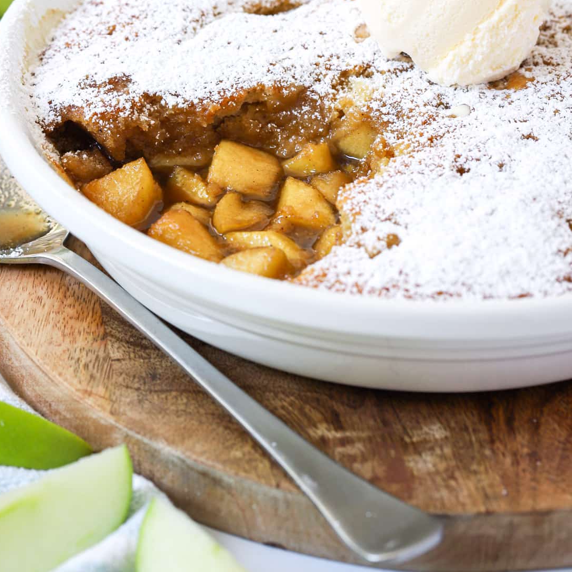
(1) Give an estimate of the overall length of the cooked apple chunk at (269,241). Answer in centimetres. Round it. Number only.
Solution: 2
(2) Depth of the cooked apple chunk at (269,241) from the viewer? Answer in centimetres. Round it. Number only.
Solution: 41
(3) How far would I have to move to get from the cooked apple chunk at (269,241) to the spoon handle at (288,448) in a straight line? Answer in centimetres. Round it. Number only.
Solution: 6
